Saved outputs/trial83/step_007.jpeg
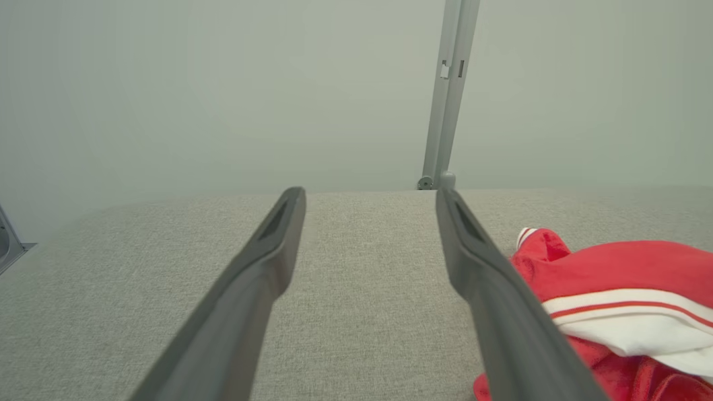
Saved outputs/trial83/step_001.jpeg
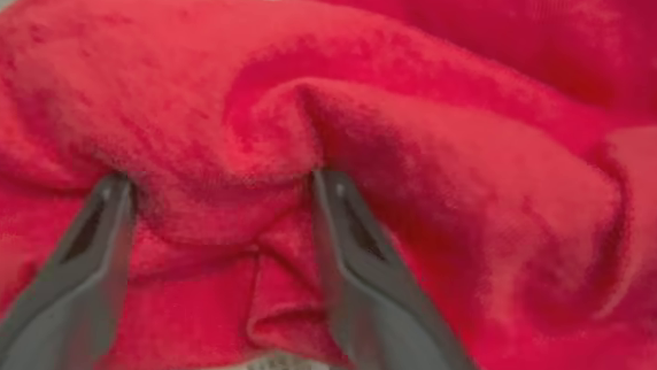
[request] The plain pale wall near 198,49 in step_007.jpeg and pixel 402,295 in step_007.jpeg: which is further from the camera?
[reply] the plain pale wall near 198,49 in step_007.jpeg
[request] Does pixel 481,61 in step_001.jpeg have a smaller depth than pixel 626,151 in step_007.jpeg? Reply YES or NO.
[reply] YES
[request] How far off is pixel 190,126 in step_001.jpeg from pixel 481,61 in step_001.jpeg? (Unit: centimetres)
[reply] 5.8 centimeters
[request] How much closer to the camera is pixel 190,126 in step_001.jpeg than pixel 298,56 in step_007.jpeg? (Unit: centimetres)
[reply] 51.0 centimeters
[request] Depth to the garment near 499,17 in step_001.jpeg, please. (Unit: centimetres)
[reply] 11.5 centimeters
